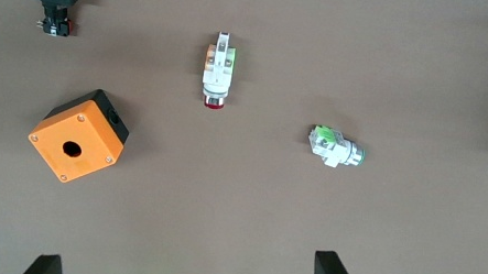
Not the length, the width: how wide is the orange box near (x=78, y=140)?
0.096m.

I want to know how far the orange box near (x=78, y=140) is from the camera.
0.471m.

